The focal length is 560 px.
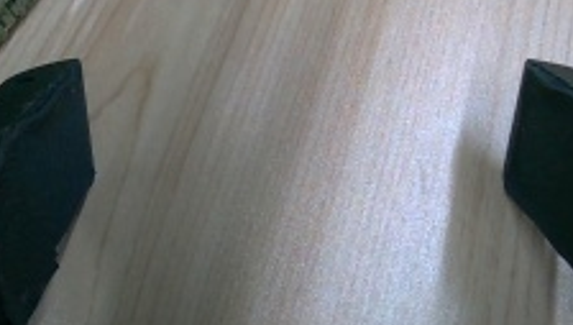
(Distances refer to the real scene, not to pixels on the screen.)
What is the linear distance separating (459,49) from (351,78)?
0.095ft

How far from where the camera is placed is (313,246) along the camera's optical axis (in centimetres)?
12.4

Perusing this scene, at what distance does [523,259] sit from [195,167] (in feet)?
0.24

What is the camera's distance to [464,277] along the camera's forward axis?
0.399 feet

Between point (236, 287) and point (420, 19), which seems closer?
point (236, 287)

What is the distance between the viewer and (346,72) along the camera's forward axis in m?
0.14

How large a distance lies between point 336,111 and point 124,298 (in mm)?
64

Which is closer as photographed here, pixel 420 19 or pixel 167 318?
pixel 167 318

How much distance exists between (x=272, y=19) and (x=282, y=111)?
0.03m

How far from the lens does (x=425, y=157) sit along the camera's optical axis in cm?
13.2

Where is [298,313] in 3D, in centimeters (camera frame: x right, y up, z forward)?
(0.2, -3.1, 11.9)

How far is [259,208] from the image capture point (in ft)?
0.41

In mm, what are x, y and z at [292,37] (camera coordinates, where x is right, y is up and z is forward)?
(2, 33, 142)

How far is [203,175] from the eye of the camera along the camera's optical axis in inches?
4.98

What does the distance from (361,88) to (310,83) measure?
0.01 meters

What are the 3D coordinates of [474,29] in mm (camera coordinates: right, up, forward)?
(49, 35, 144)

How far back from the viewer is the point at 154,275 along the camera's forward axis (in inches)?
4.72

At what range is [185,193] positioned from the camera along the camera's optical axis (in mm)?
125

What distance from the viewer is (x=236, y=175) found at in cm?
12.7
